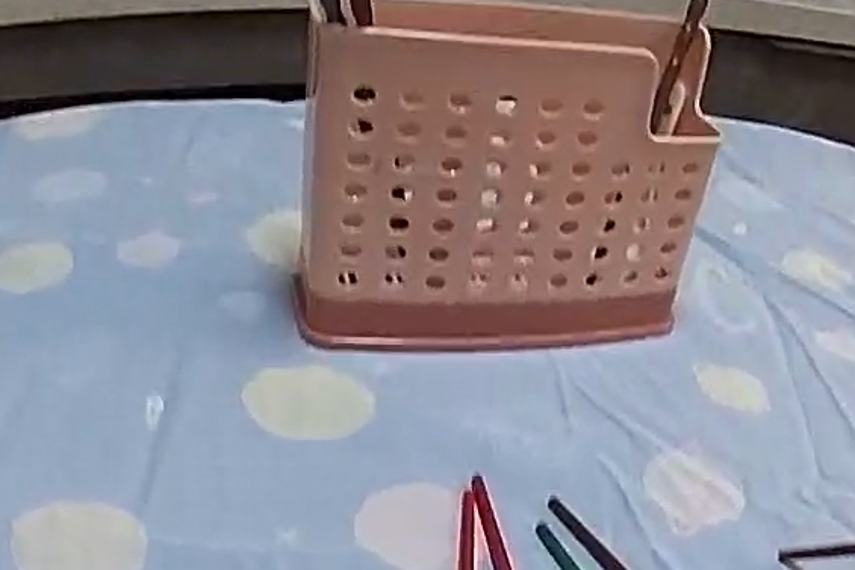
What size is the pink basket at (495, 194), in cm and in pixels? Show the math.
Physical size ≈ 15.7 cm
Opposite edges: (500, 346), (518, 7)
Size in the image = sqrt((518 - 500)^2 + (346 - 7)^2) = 339 px
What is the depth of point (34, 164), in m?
0.521
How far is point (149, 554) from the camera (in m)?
0.297
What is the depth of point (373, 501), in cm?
33.5
